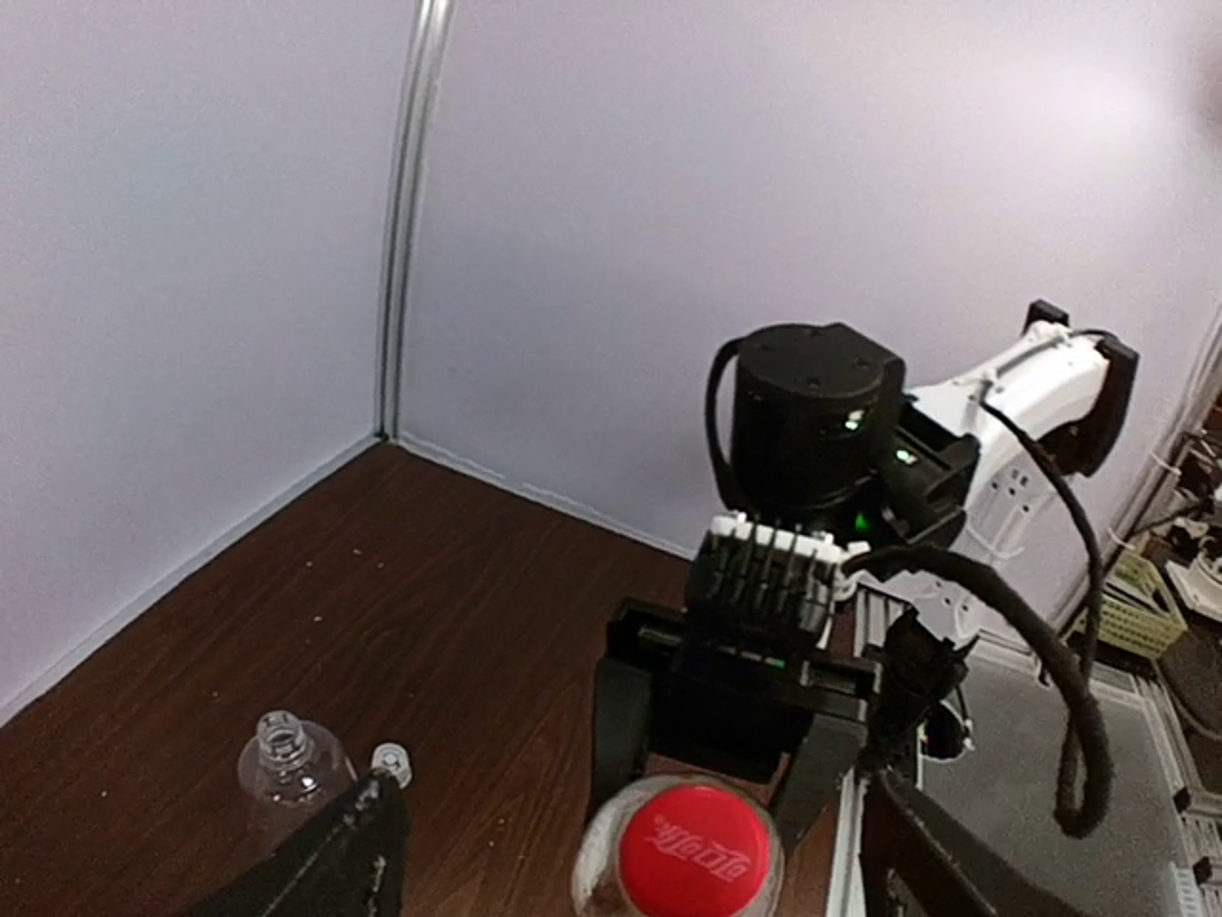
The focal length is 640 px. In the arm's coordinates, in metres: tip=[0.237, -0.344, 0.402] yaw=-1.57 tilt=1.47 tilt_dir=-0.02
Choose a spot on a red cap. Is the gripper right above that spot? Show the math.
Red cap: at (694, 845)
Going straight down, the gripper lands at: (603, 886)
Offset right in the image ≈ 0.015 m
Offset up in the image ≈ 0.006 m
Image right, in the arm's axes = (cos(yaw), sin(yaw)) = (cos(-1.57), sin(-1.57)) = (0.001, -1.000)
Image up, in the arm's axes = (-sin(yaw), cos(yaw)) = (1.000, 0.001)
Move = offset right × image right + offset up × image up = 0.015 × (0.001, -1.000) + 0.006 × (1.000, 0.001) = (0.006, -0.015) m
New position = tip + move = (0.237, -0.344) + (0.006, -0.015) = (0.243, -0.359) m
Distance to move = √(0.006² + (-0.015)²) = 0.016 m
Lined up (within 0.02 m)? 0.016 < 0.02, so yes
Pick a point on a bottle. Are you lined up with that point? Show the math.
Bottle: at (294, 768)
Going straight down, the gripper lands at: (603, 886)
Offset right in the image ≈ -0.152 m
Offset up in the image ≈ 0.130 m
Image right, in the arm's axes = (cos(yaw), sin(yaw)) = (cos(-1.57), sin(-1.57)) = (0.001, -1.000)
Image up, in the arm's axes = (-sin(yaw), cos(yaw)) = (1.000, 0.001)
Move = offset right × image right + offset up × image up = -0.152 × (0.001, -1.000) + 0.130 × (1.000, 0.001) = (0.130, 0.152) m
New position = tip + move = (0.237, -0.344) + (0.130, 0.152) = (0.367, -0.192) m
Distance to move = √(0.130² + 0.152²) = 0.200 m
Lined up (within 0.02 m)? 0.200 ≥ 0.02, so no
